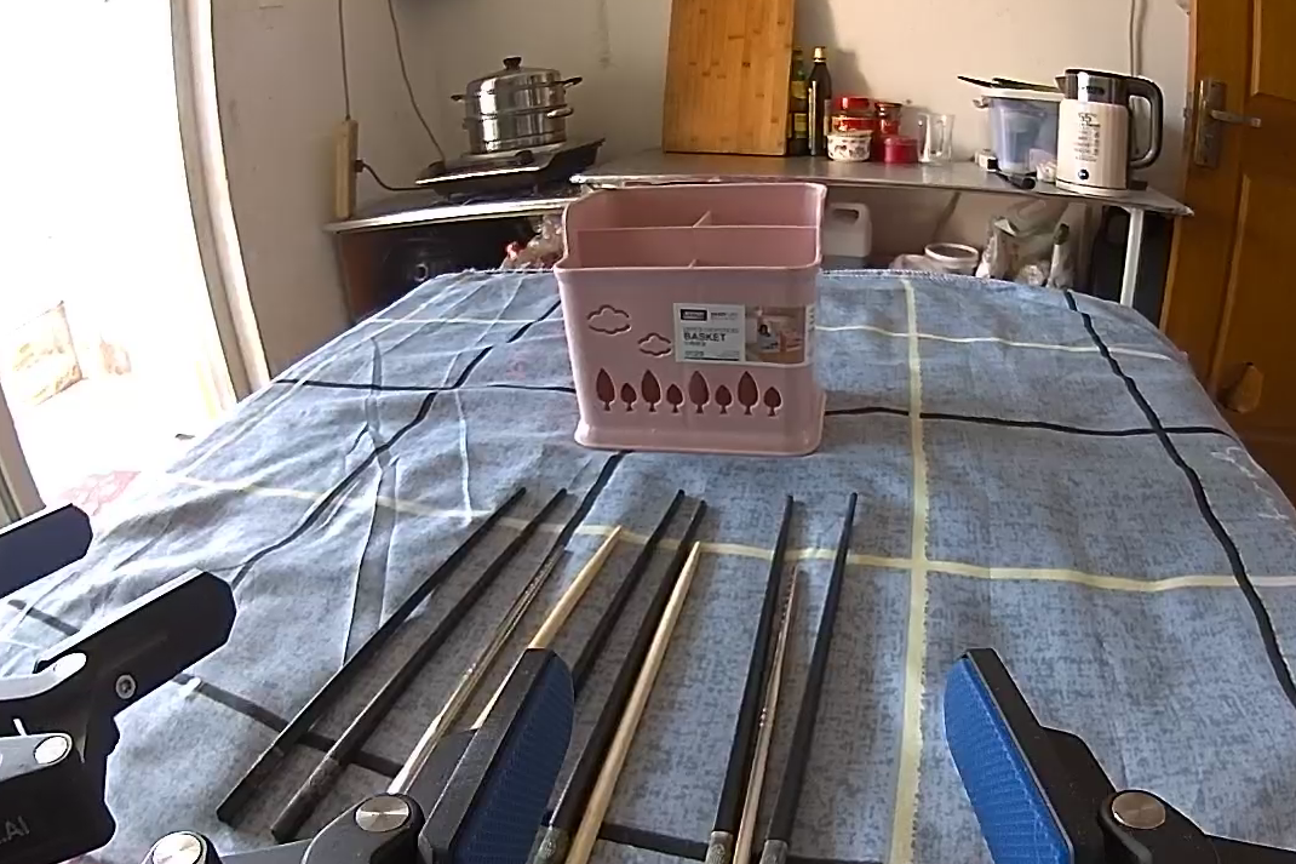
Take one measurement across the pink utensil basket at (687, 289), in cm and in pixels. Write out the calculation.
True size ≈ 13.9 cm
Edges: (565, 319), (814, 319)
Apparent size = 814 - 565 = 249 px
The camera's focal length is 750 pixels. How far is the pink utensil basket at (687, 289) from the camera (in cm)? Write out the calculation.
Distance = focal length * true size / apparent size = 750 * 13.9 / 249 = 41.9 cm
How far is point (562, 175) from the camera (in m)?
1.509
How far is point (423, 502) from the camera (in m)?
0.381
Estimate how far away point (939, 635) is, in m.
0.286
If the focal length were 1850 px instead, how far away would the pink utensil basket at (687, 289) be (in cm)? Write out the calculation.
Distance = focal length * true size / apparent size = 1850 * 13.9 / 249 = 103.3 cm
